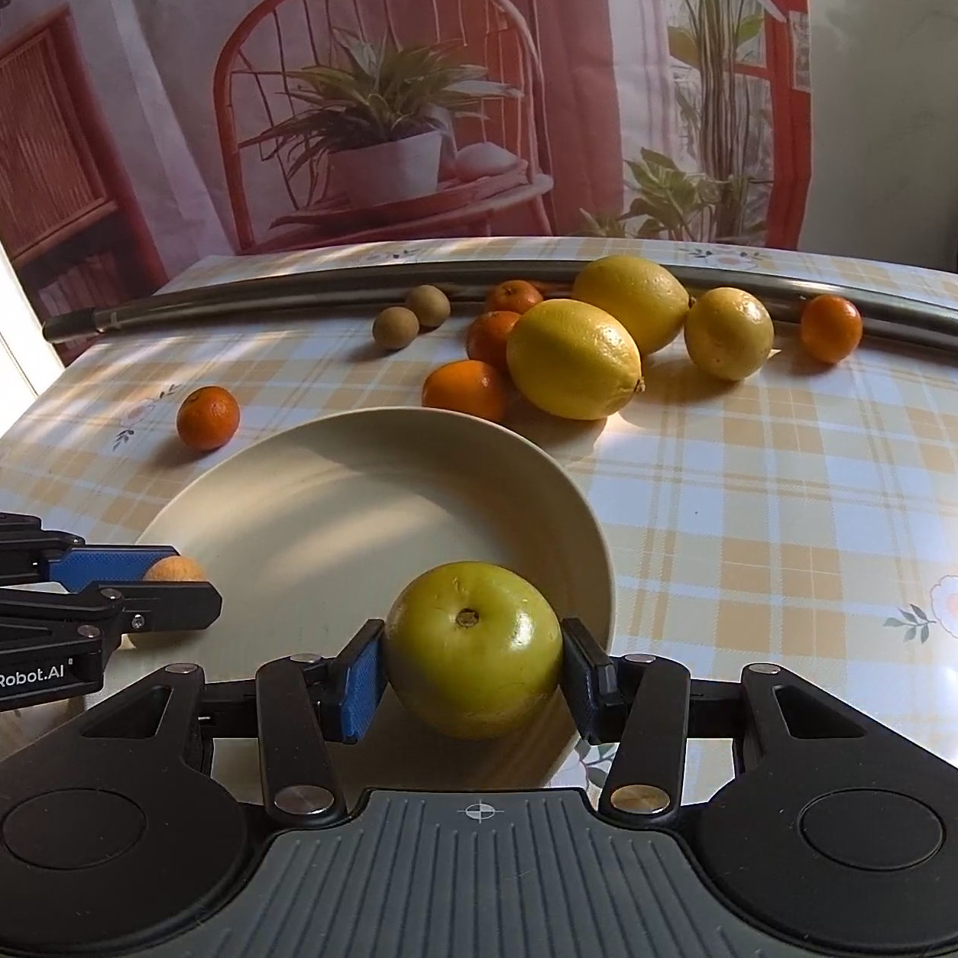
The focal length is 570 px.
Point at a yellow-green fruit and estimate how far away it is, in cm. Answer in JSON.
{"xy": [574, 359], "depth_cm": 23.0}
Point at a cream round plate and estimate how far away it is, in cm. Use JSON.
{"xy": [315, 525], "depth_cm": 23.6}
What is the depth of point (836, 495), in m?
0.205
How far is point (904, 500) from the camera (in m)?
0.195
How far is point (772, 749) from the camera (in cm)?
6.2
